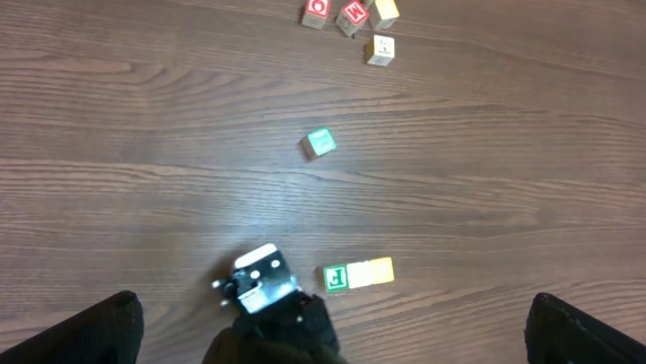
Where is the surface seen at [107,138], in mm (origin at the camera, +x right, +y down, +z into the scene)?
(-247, -50, 422)

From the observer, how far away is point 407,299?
497 millimetres

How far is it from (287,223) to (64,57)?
12.65 inches

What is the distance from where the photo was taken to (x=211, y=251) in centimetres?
43.6

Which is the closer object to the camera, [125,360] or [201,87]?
[125,360]

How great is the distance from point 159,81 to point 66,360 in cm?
43.7

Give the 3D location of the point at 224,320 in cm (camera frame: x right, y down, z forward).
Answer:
(-11.5, 16.2, 42.9)

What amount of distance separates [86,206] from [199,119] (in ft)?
0.518

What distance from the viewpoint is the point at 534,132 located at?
0.602 m

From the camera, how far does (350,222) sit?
1.608 ft

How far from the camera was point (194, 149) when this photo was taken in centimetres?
44.7

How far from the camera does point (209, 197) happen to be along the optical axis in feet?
1.456

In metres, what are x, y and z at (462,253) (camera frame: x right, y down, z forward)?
(0.204, 0.105, 0.532)

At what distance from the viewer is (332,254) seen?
1.564 ft

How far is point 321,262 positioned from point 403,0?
41.7cm

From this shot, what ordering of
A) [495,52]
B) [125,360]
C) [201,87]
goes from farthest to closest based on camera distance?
[495,52] > [201,87] > [125,360]

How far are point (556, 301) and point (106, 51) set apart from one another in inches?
19.81

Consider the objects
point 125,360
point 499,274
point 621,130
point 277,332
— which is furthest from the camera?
point 621,130

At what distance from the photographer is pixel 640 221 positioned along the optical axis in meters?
0.641

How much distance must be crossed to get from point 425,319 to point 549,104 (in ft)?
1.390

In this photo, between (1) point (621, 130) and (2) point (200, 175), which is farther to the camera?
(1) point (621, 130)

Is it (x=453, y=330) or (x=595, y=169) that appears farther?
(x=595, y=169)

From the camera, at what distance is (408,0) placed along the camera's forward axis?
0.569 metres
